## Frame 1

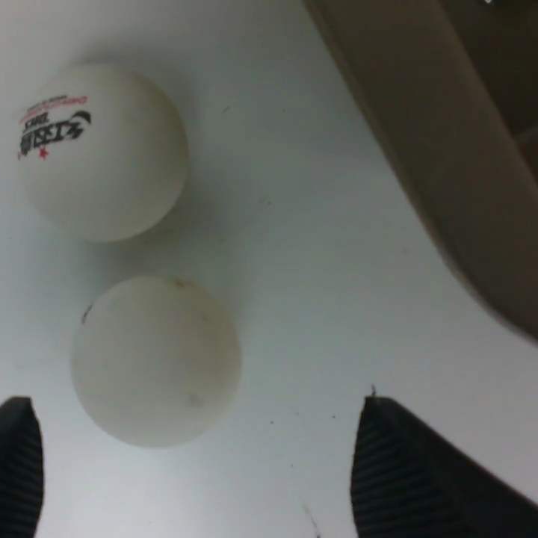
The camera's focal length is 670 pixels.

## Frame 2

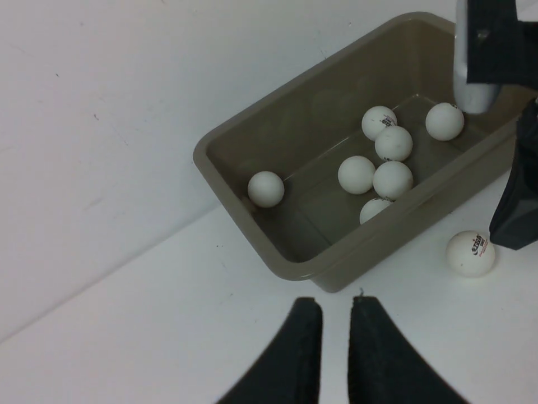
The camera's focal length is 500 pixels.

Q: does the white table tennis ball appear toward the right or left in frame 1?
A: left
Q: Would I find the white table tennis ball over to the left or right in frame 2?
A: right
